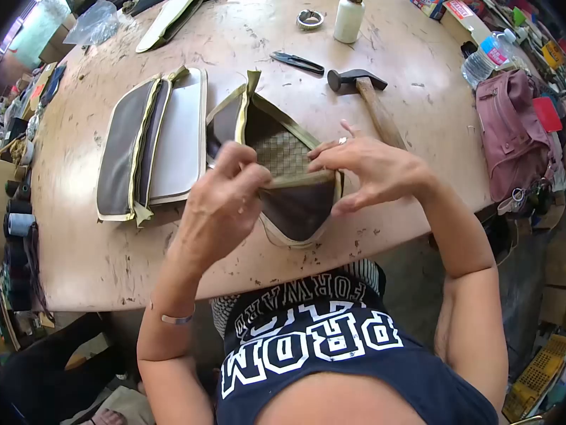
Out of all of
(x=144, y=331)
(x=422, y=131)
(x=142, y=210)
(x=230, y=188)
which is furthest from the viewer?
(x=422, y=131)

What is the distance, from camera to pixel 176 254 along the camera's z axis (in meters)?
0.18

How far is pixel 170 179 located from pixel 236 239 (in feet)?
0.52

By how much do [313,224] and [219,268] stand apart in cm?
13.8

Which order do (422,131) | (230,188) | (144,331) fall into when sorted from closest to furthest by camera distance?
(230,188), (144,331), (422,131)

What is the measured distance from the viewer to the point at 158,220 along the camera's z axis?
0.29 meters

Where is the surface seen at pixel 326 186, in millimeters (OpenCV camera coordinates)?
(48, -28, 232)

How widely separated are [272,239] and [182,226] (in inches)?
4.91

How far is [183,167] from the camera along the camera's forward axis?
0.896 ft

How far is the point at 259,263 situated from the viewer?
27.7 centimetres

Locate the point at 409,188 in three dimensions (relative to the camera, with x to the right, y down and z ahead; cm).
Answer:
(11.8, -2.3, 17.8)

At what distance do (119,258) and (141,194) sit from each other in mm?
142

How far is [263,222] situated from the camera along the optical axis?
278 millimetres

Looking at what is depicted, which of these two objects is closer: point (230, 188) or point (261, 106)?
point (230, 188)

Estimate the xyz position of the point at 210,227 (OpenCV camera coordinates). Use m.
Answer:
(-0.059, 0.012, 0.170)

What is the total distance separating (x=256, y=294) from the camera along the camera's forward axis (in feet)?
1.18

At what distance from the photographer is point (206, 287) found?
27.6 centimetres

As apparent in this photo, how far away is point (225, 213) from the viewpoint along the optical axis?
0.17 m

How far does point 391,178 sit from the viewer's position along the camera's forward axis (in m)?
0.18

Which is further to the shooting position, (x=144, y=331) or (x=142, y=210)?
(x=142, y=210)

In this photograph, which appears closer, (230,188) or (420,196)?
(230,188)

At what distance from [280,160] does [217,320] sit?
354mm

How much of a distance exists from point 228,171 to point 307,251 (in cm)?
15.6
